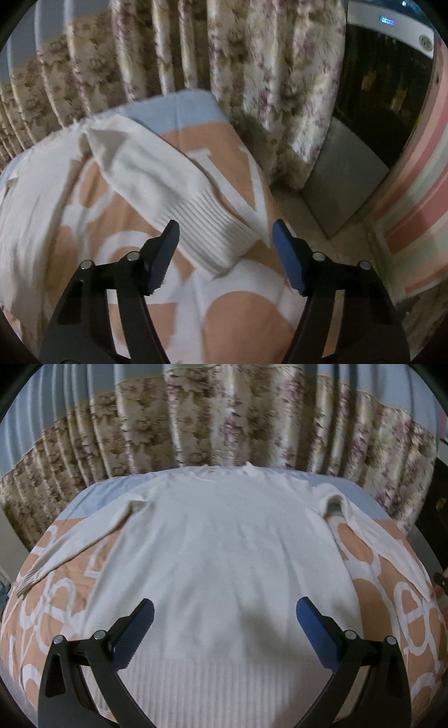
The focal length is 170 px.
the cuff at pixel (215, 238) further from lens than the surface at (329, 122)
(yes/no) no
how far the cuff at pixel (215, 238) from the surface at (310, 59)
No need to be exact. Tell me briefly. As the crow flies, the cuff at pixel (215, 238) to the surface at (310, 59) is 0.61 m.
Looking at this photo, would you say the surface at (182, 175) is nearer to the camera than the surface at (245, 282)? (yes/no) no
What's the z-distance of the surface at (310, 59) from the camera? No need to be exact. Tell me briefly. Seen from the camera, the surface at (310, 59) lies at a depth of 0.43 m.
